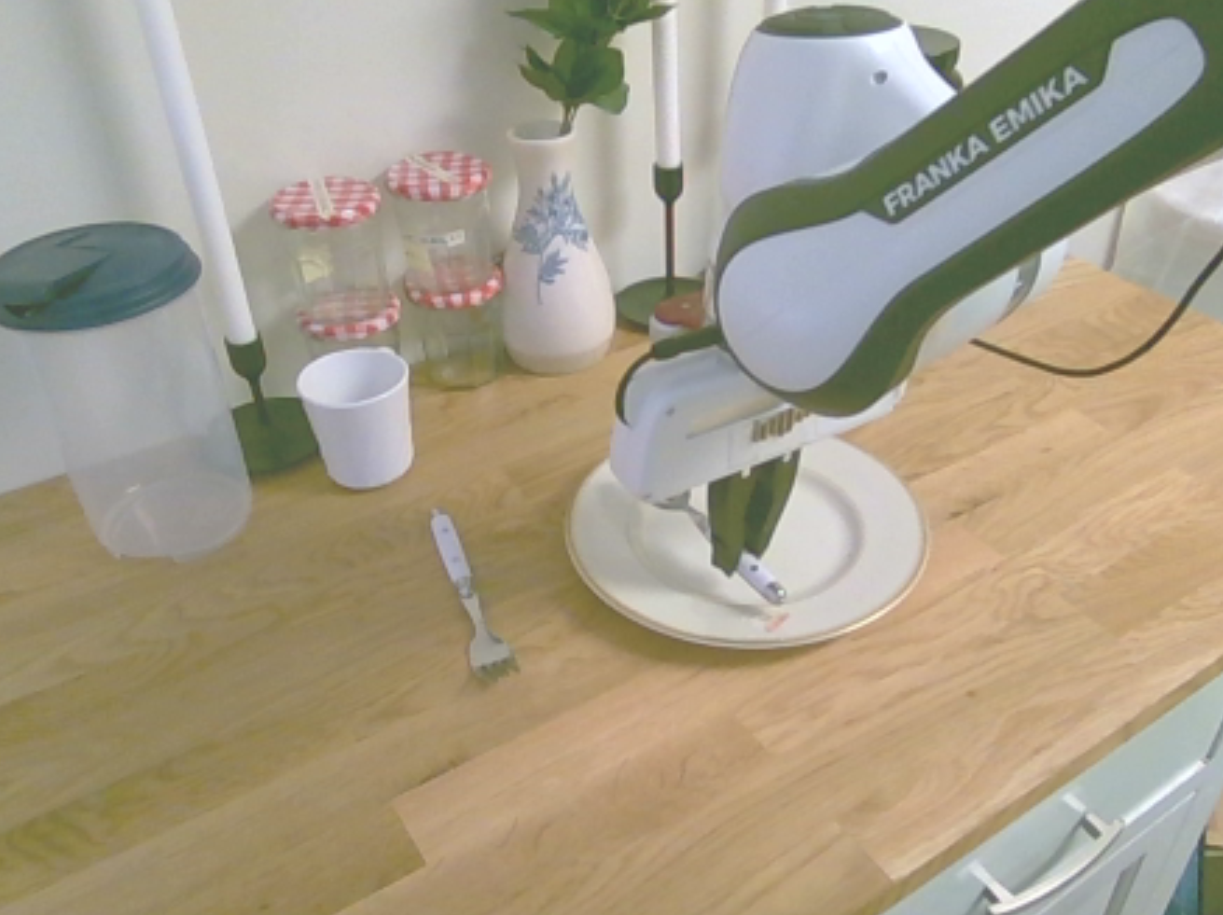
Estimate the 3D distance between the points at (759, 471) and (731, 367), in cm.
9.7
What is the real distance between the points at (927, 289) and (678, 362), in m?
0.206
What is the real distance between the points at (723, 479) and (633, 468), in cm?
8.8
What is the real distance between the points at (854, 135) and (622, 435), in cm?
20.3
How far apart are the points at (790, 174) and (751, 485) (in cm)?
21.6
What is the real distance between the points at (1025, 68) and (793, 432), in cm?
32.0
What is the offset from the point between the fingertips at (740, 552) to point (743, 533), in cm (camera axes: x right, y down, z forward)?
-0.1, -1.5, -3.1
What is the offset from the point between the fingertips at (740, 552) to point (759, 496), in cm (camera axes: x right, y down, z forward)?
1.0, -3.8, -3.4
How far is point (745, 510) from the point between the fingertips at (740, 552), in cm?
5.3
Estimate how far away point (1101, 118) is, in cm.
35.4
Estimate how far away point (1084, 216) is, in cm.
37.2
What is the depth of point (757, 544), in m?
0.728
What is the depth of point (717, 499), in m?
0.705
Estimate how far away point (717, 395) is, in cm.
60.9
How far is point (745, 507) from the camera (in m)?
0.696
